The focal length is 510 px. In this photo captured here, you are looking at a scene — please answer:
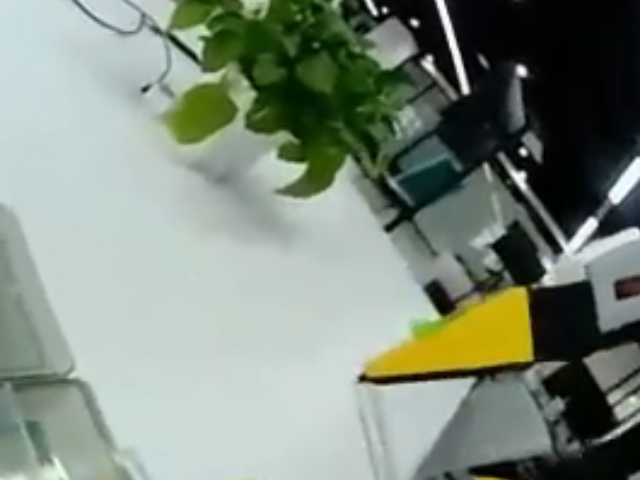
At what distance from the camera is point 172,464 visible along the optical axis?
0.299 m

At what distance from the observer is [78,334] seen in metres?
0.302

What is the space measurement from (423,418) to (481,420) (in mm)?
489

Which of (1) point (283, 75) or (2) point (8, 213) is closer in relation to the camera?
(2) point (8, 213)

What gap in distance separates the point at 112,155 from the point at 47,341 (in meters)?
0.285

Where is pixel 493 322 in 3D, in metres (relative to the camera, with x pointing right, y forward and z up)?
(0.046, 0.127, -0.022)

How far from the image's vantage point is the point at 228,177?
2.321 ft

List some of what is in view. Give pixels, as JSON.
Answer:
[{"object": "clear divider", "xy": [385, 464]}]

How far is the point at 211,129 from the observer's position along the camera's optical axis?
59.8 centimetres

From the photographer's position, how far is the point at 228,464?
345 millimetres

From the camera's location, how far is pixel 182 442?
1.050 feet

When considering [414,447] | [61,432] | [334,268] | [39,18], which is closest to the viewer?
[61,432]

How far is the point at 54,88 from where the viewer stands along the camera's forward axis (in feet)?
1.461

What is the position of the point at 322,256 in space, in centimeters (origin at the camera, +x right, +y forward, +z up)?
(0.4, 91.5, -3.0)

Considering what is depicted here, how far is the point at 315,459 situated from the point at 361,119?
0.408 metres

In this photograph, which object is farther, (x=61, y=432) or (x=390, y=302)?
(x=390, y=302)

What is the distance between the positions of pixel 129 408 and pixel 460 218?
530.6 centimetres

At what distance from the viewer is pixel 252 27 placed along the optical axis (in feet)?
1.930
